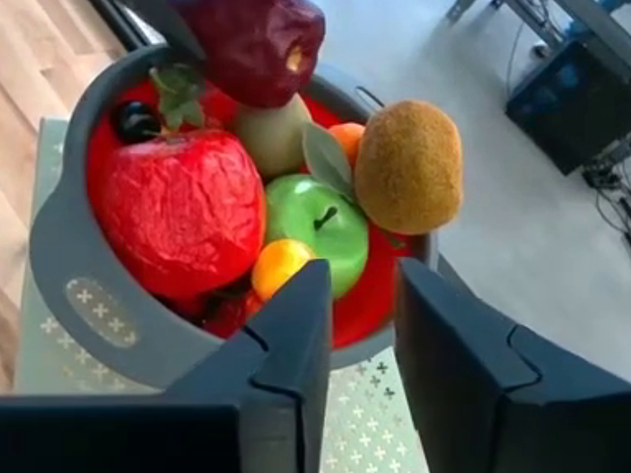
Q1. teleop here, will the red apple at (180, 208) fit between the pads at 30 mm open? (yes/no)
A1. no

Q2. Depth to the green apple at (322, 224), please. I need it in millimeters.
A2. about 287 mm

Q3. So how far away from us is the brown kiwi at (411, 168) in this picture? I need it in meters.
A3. about 0.273 m

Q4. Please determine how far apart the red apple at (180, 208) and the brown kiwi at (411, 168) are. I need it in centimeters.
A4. about 11.7 cm

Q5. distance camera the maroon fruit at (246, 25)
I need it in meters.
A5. about 0.242 m

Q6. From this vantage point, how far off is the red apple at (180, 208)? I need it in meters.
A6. about 0.219 m

